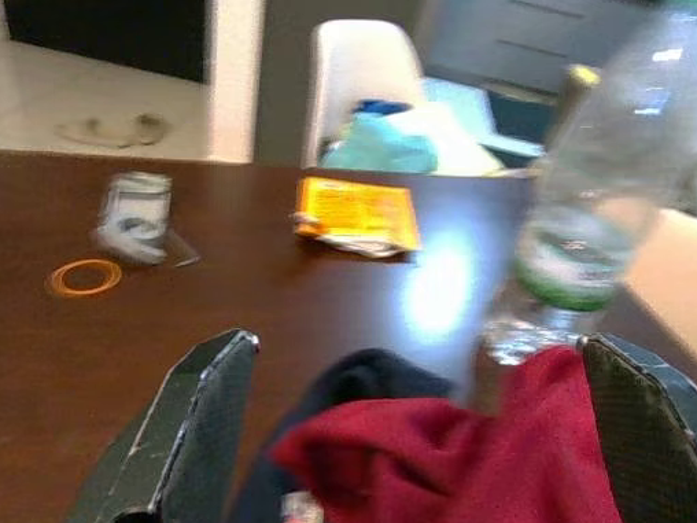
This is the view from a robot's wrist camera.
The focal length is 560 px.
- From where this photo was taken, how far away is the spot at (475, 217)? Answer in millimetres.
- 657 mm
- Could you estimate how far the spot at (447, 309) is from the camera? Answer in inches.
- 19.7 in
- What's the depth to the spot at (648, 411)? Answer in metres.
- 0.084 m
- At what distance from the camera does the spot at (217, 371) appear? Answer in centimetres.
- 9.3 cm
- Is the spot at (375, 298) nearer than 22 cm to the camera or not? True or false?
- false
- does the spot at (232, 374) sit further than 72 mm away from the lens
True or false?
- true
